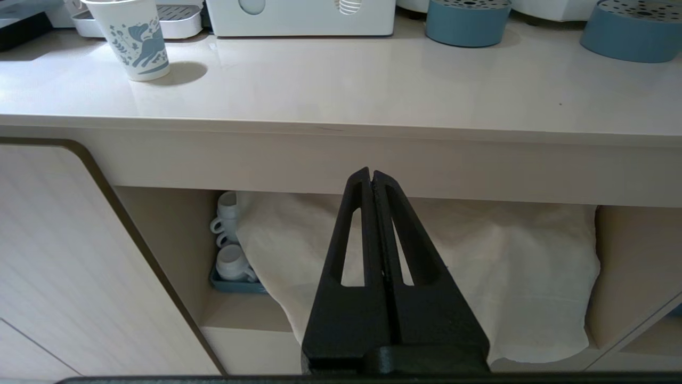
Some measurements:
Q1. Checking: how far is the white cloth seen at (506, 256) from my camera right now?
A1. Close to 0.626 m.

Q2. Which is closest to the camera between pixel (136, 138) and pixel (134, 207)?
A2. I'd say pixel (136, 138).

Q3. What depth does the camera see pixel (520, 219) at?
A3. Close to 0.632 m.

Q4. How far are pixel (221, 180) and the white cloth seen at (506, 256) from each other?
A4. I'd say 0.508 m.

